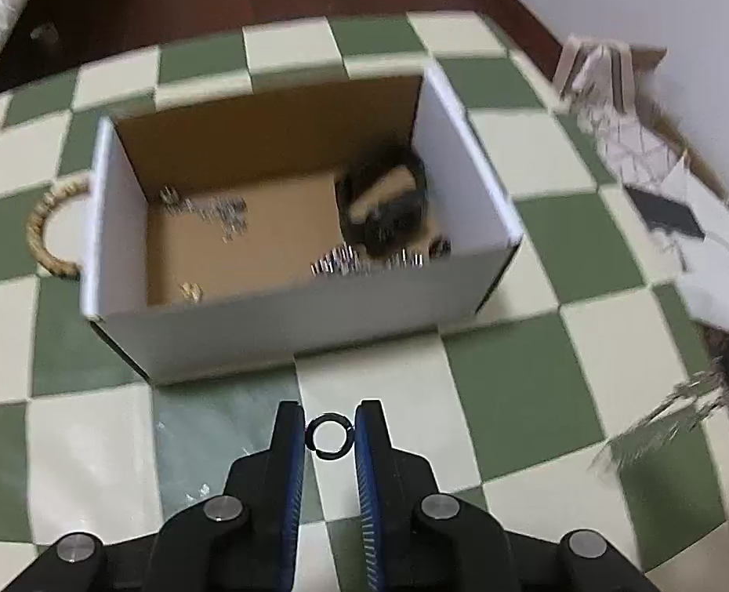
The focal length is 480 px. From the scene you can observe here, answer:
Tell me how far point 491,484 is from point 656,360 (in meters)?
0.13

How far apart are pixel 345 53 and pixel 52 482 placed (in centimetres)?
36.6

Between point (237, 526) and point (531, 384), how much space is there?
0.20 metres

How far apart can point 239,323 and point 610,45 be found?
0.76m

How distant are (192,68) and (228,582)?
0.38 metres

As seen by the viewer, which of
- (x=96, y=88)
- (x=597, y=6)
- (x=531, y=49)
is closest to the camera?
(x=96, y=88)

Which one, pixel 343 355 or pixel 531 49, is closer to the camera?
pixel 343 355

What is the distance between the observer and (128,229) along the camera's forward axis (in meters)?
0.22

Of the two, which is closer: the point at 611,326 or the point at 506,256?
the point at 506,256

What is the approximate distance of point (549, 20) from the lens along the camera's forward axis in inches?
41.46

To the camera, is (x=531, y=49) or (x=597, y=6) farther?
(x=531, y=49)

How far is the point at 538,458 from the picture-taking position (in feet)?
0.72

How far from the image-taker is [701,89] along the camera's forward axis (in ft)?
2.21

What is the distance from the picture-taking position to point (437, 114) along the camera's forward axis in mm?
240

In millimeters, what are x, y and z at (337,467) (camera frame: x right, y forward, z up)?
(-12, 213, -79)

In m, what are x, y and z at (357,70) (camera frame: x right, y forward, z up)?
(-0.003, 0.347, 0.176)

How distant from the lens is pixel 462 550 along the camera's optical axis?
67 millimetres

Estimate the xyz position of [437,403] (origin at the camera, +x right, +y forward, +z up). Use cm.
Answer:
(3.6, 23.1, -5.3)

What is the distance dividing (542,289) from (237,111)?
19.6 centimetres

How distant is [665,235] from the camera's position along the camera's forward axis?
603mm

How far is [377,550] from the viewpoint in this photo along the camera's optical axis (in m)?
0.07

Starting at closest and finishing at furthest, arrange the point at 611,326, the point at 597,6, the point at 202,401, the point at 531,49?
the point at 202,401 < the point at 611,326 < the point at 597,6 < the point at 531,49

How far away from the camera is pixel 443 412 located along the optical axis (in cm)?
22.9
